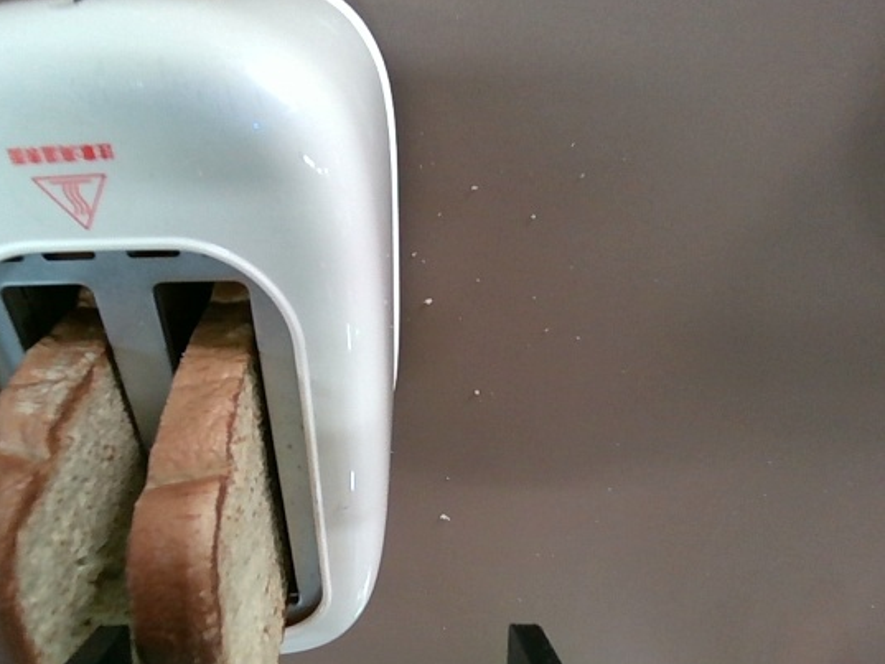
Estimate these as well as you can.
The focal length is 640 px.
Would cropping away the left half of this picture keep the white toaster in view? Format: JSON
Answer: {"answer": "no"}
Drag the white toaster horizontally toward the nearest side edge of the frame. Which of its sides is at the front, left or right? Format: JSON
Answer: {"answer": "left"}
